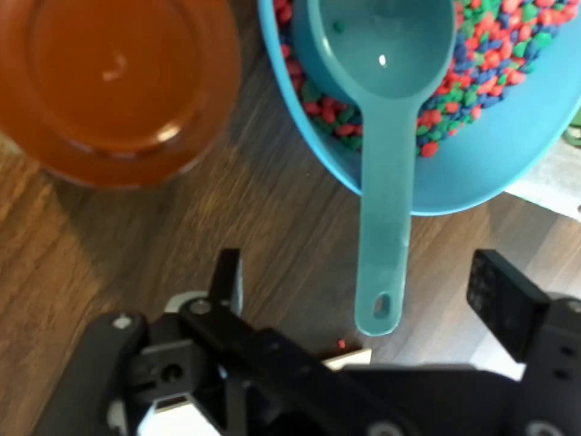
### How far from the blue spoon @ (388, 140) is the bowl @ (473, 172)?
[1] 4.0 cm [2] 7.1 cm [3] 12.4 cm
[2] 7.1 cm

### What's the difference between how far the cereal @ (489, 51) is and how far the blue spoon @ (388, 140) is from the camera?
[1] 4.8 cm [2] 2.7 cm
[1] 4.8 cm

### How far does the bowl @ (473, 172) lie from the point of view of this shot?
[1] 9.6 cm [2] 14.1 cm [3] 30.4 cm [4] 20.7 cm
[4] 20.7 cm

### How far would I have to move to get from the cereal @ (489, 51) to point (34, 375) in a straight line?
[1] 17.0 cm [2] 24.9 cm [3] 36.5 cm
[2] 24.9 cm

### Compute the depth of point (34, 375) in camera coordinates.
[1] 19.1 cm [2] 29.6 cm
[1] 19.1 cm

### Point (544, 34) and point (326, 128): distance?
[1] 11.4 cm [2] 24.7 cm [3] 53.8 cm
[1] 11.4 cm

